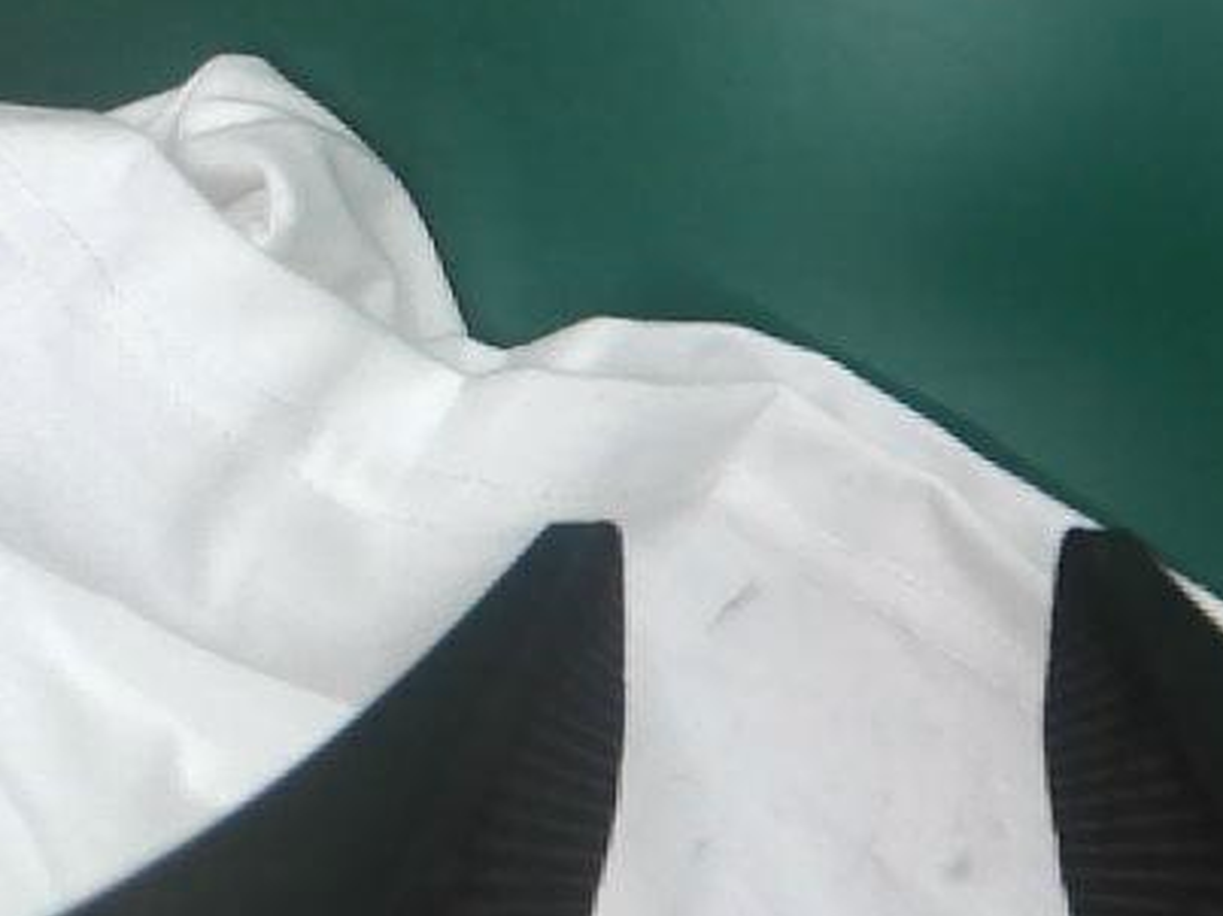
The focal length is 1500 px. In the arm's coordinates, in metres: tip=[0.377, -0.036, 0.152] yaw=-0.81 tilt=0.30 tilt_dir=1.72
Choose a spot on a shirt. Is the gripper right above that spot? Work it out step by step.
Shirt: at (156, 465)
Spot straight below the gripper: (972, 380)
Offset right in the picture ≈ -0.116 m
Offset up in the picture ≈ -0.022 m
Picture right, in the arm's axes = (cos(yaw), sin(yaw)) = (cos(-0.81), sin(-0.81)) = (0.689, -0.724)
Picture up, in the arm's axes = (-sin(yaw), cos(yaw)) = (0.724, 0.689)
Move = offset right × picture right + offset up × picture up = -0.116 × (0.689, -0.724) + (-0.022) × (0.724, 0.689) = (-0.096, 0.069) m
New position = tip + move = (0.377, -0.036) + (-0.096, 0.069) = (0.281, 0.033) m
Length of the move = √((-0.096)² + 0.069²) = 0.118 m
Lined up (within 0.02 m)? 0.118 ≥ 0.02, so no
